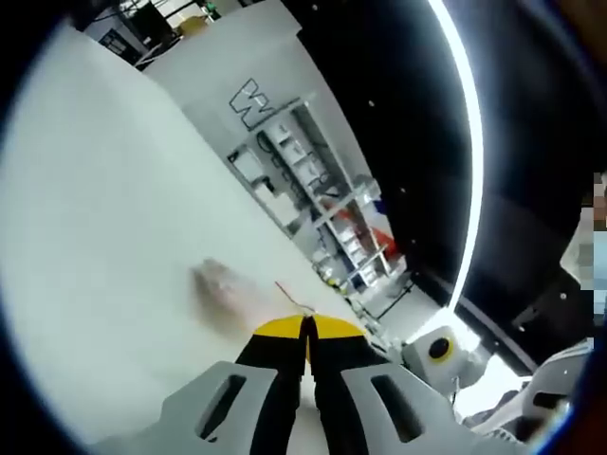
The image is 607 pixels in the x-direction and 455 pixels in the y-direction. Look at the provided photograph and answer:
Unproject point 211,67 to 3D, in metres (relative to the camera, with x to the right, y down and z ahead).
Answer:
(-1.239, -2.062, 1.756)

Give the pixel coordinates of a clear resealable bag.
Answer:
(223, 284)

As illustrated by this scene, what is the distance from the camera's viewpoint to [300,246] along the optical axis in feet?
6.931

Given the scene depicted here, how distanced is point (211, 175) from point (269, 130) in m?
1.963

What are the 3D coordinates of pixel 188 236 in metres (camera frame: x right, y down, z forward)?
(-0.131, 0.010, 0.195)

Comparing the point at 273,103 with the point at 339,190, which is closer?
the point at 273,103

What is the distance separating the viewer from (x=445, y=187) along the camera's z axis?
8.439ft

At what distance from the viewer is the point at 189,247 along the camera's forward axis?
0.596ft

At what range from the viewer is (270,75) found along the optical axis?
221.0 cm

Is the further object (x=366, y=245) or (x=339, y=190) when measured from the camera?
(x=366, y=245)

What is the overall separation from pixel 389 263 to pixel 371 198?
103.56 inches

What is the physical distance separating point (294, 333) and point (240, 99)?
2.927m

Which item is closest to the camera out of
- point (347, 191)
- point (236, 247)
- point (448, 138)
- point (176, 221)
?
point (176, 221)

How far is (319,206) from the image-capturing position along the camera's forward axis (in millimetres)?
2892

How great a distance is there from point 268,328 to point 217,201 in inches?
14.95

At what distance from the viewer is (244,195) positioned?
908 millimetres

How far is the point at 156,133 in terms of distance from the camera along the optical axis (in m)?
0.285

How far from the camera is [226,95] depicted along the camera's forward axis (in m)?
2.100

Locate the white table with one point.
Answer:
(95,237)
